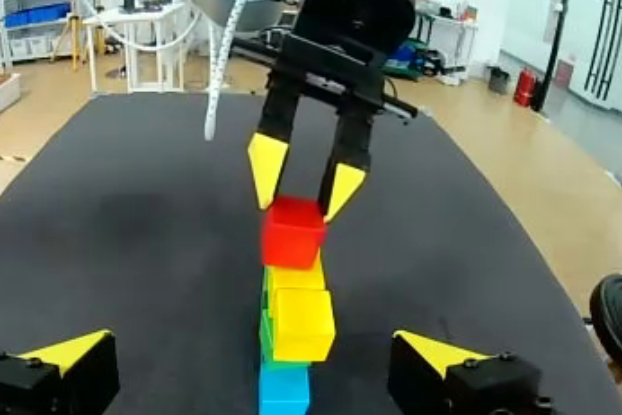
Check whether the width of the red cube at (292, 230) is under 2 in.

yes

